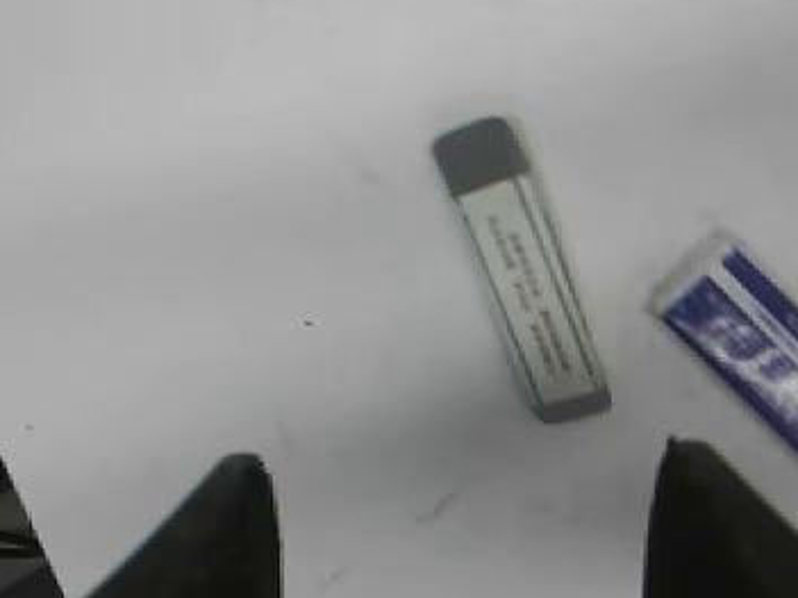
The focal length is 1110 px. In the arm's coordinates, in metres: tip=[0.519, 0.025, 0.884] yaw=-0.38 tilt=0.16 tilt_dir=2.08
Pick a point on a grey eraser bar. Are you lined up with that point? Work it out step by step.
Grey eraser bar: pixel (521, 269)
Going straight down, the gripper lands at: (520, 275)
Error right in the image ≈ 0.000 m
Error up in the image ≈ 0.001 m
Image right, in the arm's axes = (cos(yaw), sin(yaw)) = (cos(-0.38), sin(-0.38)) = (0.929, -0.371)
Image up, in the arm's axes = (-sin(yaw), cos(yaw)) = (0.371, 0.929)
Move = error right × image right + error up × image up = 0.000 × (0.929, -0.371) + 0.001 × (0.371, 0.929) = (0.000, 0.001) m
Target = tip + move = (0.519, 0.025) + (0.000, 0.001) = (0.519, 0.026) m
Distance to move = √(0.000² + 0.001²) = 0.001 m
Lined up (within 0.02 m)? 0.001 < 0.02, so yes
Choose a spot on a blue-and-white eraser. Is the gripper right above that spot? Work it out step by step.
Blue-and-white eraser: pixel (771, 351)
Going straight down, the gripper lands at: (520, 275)
Error right in the image ≈ 0.048 m
Error up in the image ≈ -0.013 m
Image right, in the arm's axes = (cos(yaw), sin(yaw)) = (cos(-0.38), sin(-0.38)) = (0.929, -0.371)
Image up, in the arm's axes = (-sin(yaw), cos(yaw)) = (0.371, 0.929)
Move = error right × image right + error up × image up = 0.048 × (0.929, -0.371) + (-0.013) × (0.371, 0.929) = (0.040, -0.030) m
Target = tip + move = (0.519, 0.025) + (0.040, -0.030) = (0.559, -0.005) m
Distance to move = √(0.040² + (-0.030)²) = 0.050 m
Lined up (within 0.02 m)? 0.050 ≥ 0.02, so no
